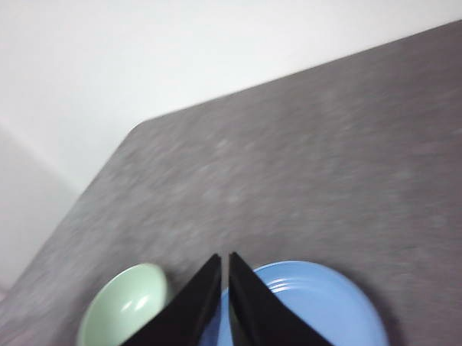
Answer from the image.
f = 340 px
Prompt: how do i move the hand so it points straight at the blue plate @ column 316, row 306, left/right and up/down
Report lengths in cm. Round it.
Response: right: 10 and down: 18

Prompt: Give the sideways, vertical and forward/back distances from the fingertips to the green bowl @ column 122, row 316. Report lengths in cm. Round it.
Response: left: 14, down: 29 and forward: 29

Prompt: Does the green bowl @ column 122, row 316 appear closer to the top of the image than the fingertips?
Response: no

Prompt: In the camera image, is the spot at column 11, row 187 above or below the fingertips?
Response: above

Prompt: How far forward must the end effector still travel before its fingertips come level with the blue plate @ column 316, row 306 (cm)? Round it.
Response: 19

